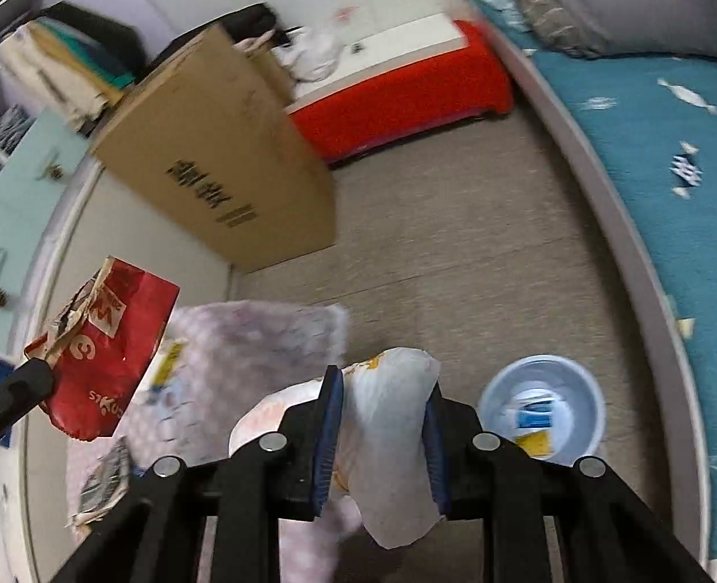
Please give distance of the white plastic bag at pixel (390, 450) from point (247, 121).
39 in
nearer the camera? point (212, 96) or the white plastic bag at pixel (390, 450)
the white plastic bag at pixel (390, 450)
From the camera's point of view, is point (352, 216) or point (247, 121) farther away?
point (352, 216)
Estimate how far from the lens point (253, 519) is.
2 in
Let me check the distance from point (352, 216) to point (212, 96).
28 in
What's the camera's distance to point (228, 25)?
36 in
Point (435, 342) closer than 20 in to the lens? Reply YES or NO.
NO
